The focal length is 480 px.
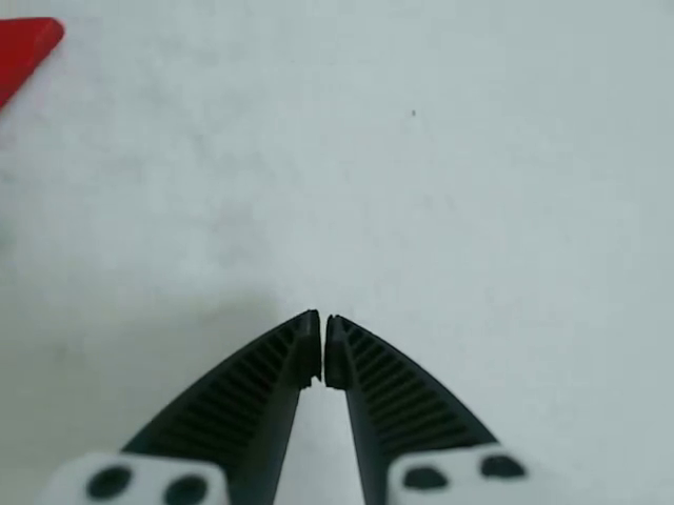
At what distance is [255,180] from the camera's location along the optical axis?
14.9 centimetres

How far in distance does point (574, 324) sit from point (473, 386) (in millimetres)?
41

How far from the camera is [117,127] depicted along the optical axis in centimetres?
14.4

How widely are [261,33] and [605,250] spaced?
13.5 centimetres

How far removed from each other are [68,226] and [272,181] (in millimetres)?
61

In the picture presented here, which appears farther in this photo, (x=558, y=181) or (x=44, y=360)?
(x=558, y=181)

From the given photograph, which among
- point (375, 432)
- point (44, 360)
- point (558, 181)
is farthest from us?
point (558, 181)

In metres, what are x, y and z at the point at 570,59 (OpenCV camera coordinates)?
(0.082, -0.064, 0.165)

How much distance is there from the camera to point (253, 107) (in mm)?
150

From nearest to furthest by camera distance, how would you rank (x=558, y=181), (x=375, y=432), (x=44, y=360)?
(x=375, y=432)
(x=44, y=360)
(x=558, y=181)

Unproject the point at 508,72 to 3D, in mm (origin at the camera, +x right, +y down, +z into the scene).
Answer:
(59, -58, 161)

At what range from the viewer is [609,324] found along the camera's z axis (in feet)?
0.541

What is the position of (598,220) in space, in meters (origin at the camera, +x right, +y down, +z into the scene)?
(0.092, -0.009, 0.165)

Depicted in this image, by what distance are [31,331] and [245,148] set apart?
8.2cm

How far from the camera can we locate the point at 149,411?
0.141m

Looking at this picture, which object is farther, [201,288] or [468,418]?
[201,288]

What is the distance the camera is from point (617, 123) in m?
0.167

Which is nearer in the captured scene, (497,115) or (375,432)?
(375,432)

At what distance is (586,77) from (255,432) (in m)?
0.158

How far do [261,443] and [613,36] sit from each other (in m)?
0.177

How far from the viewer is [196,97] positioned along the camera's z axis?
0.148 meters

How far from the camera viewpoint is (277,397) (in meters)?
0.097

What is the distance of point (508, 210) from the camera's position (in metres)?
0.159
